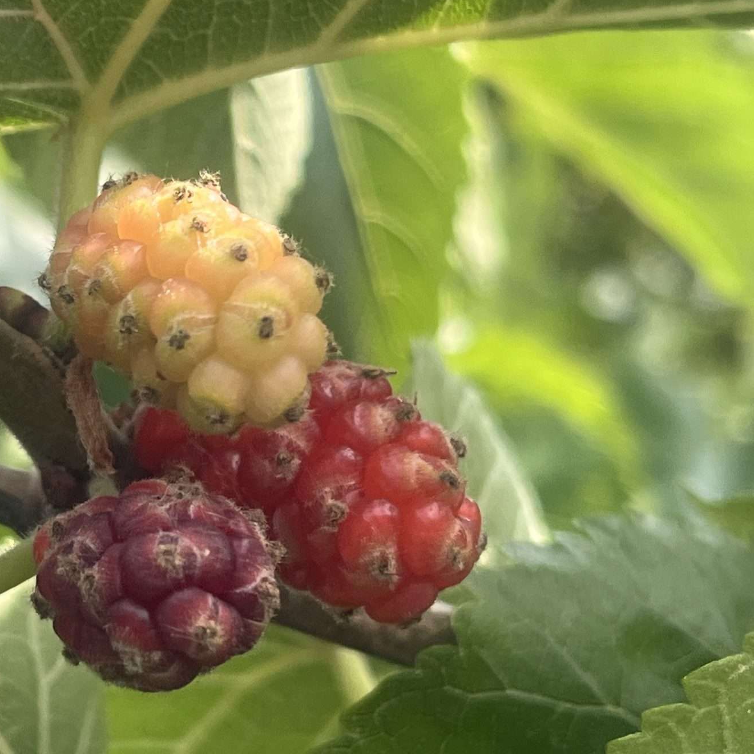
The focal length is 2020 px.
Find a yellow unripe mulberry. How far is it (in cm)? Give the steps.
Location: (192, 301)
Endpoints: (72, 219), (306, 380)
Size in pixels = √((306 - 72)² + (380 - 219)²) = 284 px
True size ≈ 1.5 cm
Depth = focal length × true size / size in pixels = 2020 × 1.5 / 284 = 10.7 cm
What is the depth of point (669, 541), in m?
0.13
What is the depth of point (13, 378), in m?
0.11
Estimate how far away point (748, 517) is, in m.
0.12
